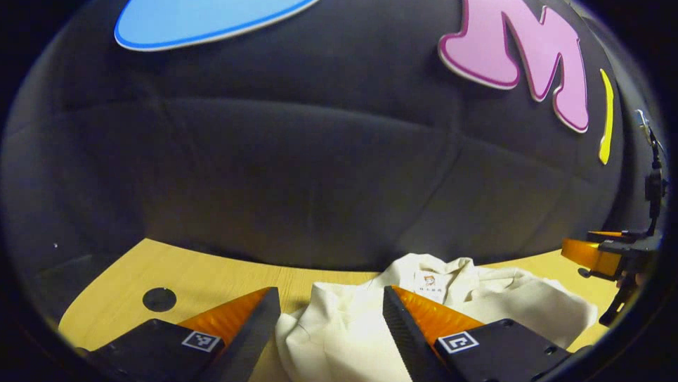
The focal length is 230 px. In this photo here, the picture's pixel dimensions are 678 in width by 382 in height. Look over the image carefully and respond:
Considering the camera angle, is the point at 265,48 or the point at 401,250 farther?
the point at 401,250

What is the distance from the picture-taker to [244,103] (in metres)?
0.192

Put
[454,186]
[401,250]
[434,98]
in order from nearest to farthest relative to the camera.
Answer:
[434,98] → [454,186] → [401,250]

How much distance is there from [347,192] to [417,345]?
7.57 inches

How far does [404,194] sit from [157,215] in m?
0.360

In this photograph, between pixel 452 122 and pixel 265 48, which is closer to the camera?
pixel 265 48

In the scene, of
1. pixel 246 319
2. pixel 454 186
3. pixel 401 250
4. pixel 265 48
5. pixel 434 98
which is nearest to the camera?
pixel 246 319

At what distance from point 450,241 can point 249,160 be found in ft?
0.964

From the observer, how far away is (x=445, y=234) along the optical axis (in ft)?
0.934

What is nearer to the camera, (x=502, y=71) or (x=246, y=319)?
(x=246, y=319)

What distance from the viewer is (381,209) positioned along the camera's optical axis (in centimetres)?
25.9

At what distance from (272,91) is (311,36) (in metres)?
0.073

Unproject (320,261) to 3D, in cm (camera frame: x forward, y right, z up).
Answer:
(30.6, -2.7, -11.4)

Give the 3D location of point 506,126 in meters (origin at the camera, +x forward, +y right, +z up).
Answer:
(0.210, 0.207, 0.090)

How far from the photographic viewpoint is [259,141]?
213 mm

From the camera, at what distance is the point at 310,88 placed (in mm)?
190

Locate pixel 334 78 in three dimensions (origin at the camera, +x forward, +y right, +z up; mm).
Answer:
(185, -3, 119)

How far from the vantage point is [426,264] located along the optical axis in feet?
1.013

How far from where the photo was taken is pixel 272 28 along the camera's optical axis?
0.151 metres

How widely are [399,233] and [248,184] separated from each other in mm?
198

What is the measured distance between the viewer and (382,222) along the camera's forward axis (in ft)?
0.884

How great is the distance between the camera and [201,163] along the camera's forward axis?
0.222m

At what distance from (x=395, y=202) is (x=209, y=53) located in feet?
0.912
